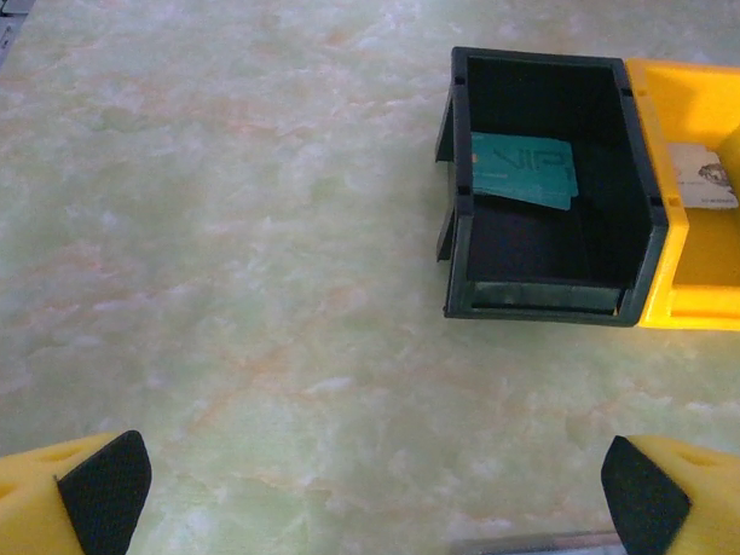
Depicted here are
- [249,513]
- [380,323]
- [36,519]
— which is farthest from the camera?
[380,323]

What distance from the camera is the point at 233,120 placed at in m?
0.394

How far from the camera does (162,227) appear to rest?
34.4cm

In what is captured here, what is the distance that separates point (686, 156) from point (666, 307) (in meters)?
0.161

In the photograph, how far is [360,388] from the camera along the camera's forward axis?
29.6 cm

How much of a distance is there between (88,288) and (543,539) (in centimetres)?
32.5

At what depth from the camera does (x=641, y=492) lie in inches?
3.24

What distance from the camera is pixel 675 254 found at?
268 millimetres

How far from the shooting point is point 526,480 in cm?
27.5

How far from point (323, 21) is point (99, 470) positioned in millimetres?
468

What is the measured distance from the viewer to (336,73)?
16.65 inches

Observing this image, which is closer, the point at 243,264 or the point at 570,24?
the point at 243,264

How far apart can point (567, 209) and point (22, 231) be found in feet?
1.307

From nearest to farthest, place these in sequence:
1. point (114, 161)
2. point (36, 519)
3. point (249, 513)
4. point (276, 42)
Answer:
point (36, 519) < point (249, 513) < point (114, 161) < point (276, 42)

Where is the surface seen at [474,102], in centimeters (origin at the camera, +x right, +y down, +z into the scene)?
(7.8, -13.0, 35.3)

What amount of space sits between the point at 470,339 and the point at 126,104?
1.116 feet

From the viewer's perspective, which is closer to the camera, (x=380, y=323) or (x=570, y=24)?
(x=380, y=323)

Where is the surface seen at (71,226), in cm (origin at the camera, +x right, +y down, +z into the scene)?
(-21.6, -3.7, 34.2)

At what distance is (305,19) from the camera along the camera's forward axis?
455 millimetres

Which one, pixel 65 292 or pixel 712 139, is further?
pixel 712 139

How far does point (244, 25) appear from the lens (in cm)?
44.8

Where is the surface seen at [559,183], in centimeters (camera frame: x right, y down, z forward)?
(14.3, -7.1, 35.8)

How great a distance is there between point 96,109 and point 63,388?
0.778 feet
